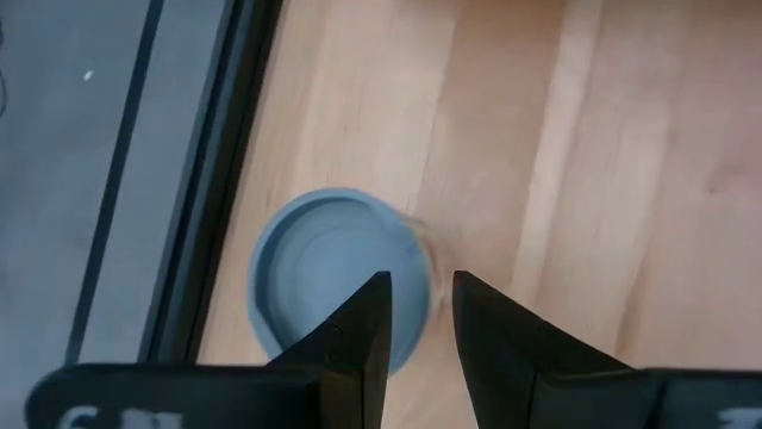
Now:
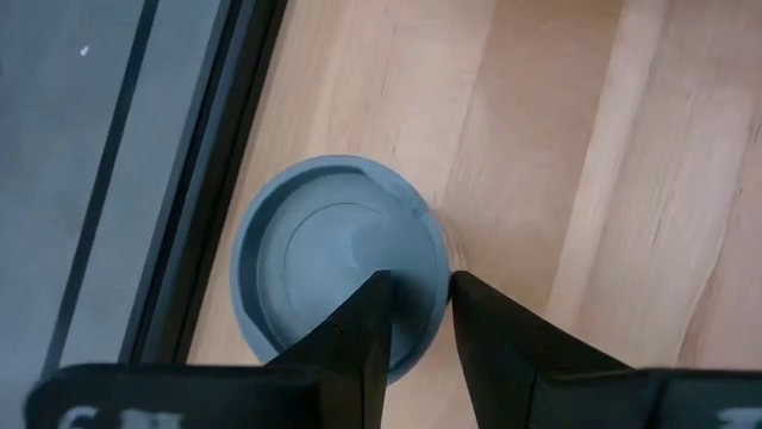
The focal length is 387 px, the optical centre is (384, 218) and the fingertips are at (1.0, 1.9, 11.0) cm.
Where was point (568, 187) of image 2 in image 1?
[521, 191]
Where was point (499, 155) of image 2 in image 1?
[461, 166]
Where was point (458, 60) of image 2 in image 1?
[422, 84]
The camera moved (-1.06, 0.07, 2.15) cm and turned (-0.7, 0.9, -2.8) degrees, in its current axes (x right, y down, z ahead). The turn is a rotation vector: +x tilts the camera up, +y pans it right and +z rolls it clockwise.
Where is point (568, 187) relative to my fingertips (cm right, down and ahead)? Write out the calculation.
In image 1: (521, 191)
Lens distortion: small
Without the rotation = (521, 191) rotated by (0.7, -0.9, 2.8) degrees = (516, 193)
Parallax in x = 516 - 568 = -52 px
Pixels from centre = 516 - 384 = 132 px
Depth = (focal length * move right - pixels from centre * move ahead) / parallax = (387 * (-1.06) - 132 * 2.15) / (-52) = (-410.22 - 283.8) / (-52) = -694.02 / (-52) = 13.3 cm
Right of the camera = (x - centre x) * depth / focal length = (568 - 384) * 13.3 / 387 = 6.3 cm
Down from the camera = (y - centre y) * depth / focal length = (187 - 218) * 13.3 / 387 = -1.1 cm
Offset = (right, down, depth) - fingertips = (6.3, -1.1, 13.3) - (1.0, 1.9, 11.0) = (5.3, -3.0, 2.3) cm
Between the fingers? no
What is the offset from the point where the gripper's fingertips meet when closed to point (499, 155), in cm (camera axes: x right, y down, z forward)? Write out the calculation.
In image 1: (461, 166)
Lens distortion: small
Without the rotation = (461, 166) rotated by (0.7, -0.9, 2.8) degrees = (457, 165)
Parallax in x = 457 - 499 = -42 px
Pixels from centre = 457 - 384 = 73 px
Depth = (focal length * move right - pixels from centre * move ahead) / parallax = (387 * (-1.06) - 73 * 2.15) / (-42) = (-410.22 - 156.95) / (-42) = -567.17 / (-42) = 13.5 cm
Right of the camera = (x - centre x) * depth / focal length = (499 - 384) * 13.5 / 387 = 4.0 cm
Down from the camera = (y - centre y) * depth / focal length = (155 - 218) * 13.5 / 387 = -2.2 cm
Offset = (right, down, depth) - fingertips = (4.0, -2.2, 13.5) - (1.0, 1.9, 11.0) = (3.0, -4.1, 2.5) cm
Between the fingers? no
